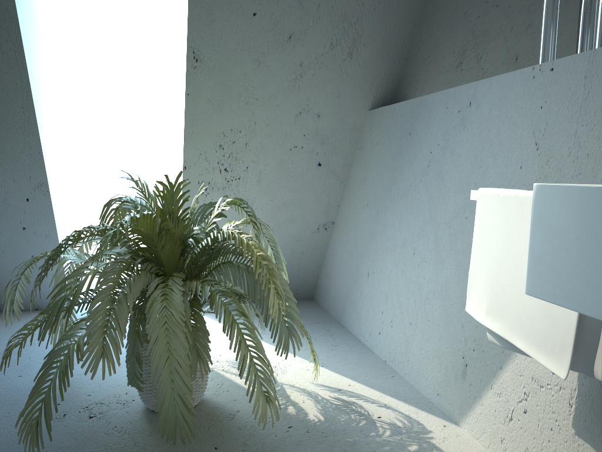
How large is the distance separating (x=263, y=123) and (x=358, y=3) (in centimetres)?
73

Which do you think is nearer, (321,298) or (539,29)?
(539,29)

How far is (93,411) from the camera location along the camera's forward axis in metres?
1.93

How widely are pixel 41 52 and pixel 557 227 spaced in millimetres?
2476

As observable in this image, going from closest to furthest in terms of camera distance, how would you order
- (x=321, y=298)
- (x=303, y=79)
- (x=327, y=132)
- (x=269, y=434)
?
(x=269, y=434) < (x=303, y=79) < (x=327, y=132) < (x=321, y=298)

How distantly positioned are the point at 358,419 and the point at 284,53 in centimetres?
161

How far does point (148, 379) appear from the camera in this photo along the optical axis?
1.89 metres

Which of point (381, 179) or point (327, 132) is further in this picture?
point (327, 132)

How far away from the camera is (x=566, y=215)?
0.86 m

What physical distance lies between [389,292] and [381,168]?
1.98 ft

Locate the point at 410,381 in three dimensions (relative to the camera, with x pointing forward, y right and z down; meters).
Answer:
(2.27, 0.47, 0.67)

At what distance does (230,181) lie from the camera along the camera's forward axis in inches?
113

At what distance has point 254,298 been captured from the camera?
178 centimetres

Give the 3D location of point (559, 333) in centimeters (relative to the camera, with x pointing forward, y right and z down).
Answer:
(114, 56, 24)

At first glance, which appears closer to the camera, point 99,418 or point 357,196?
point 99,418

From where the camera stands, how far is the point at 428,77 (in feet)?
7.72

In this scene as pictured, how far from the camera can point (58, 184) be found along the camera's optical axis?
2.91 meters

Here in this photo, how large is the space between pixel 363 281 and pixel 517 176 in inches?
52.5

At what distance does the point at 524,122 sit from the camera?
61.1 inches

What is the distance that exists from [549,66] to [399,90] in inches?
48.3

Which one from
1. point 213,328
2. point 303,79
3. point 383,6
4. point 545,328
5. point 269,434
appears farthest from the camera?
point 213,328

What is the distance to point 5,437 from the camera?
1730mm

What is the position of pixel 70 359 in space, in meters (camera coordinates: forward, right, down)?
(1.43, -0.63, 0.37)
